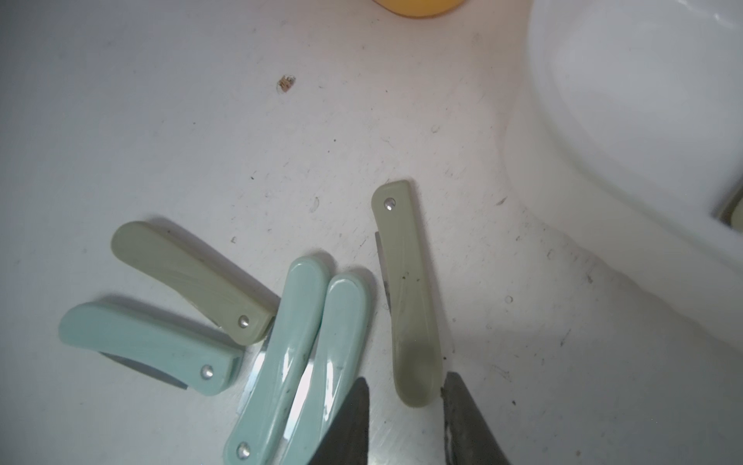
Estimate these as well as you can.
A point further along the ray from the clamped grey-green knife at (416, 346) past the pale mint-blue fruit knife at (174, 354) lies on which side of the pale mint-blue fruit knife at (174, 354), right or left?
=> left
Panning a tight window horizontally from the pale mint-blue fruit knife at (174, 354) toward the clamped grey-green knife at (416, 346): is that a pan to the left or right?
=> right
